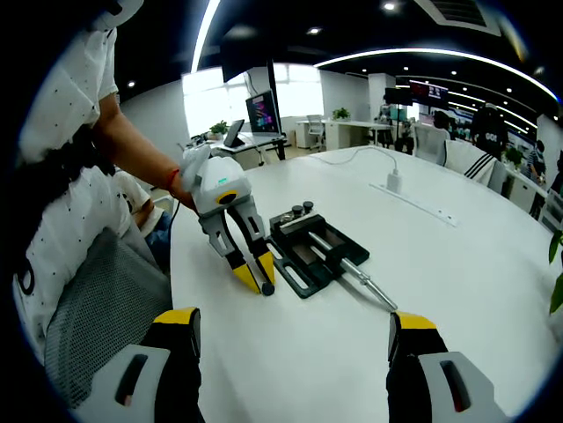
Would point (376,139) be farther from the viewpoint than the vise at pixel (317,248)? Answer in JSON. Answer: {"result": true}
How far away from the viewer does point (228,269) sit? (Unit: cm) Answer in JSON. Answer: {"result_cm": 29.4}
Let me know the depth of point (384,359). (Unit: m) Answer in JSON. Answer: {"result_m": 0.147}
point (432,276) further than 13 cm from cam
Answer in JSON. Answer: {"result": true}
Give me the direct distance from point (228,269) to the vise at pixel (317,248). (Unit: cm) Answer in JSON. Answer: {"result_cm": 15.0}
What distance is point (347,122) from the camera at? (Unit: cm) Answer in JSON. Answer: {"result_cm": 338.4}
